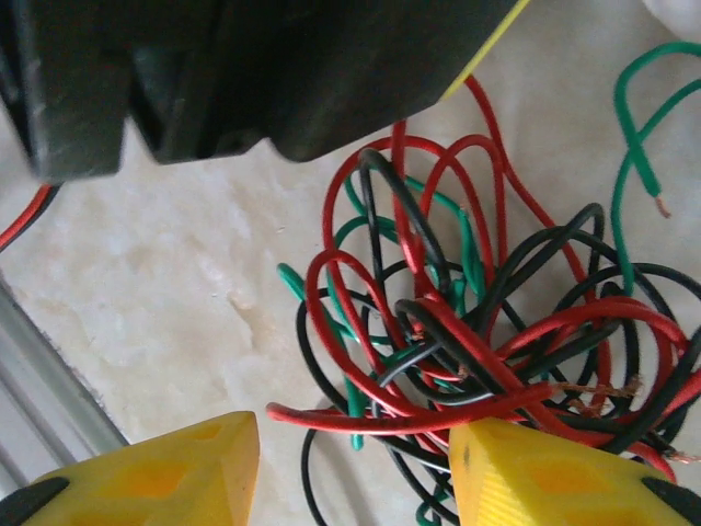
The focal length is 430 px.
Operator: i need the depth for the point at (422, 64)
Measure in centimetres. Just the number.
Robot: 6.8
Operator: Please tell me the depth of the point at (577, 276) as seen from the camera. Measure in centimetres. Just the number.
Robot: 14.6
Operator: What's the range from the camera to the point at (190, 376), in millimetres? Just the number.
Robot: 187
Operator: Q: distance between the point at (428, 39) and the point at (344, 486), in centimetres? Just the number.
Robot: 16.3
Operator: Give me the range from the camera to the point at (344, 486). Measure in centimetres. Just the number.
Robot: 17.2
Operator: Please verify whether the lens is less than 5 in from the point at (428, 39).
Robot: yes
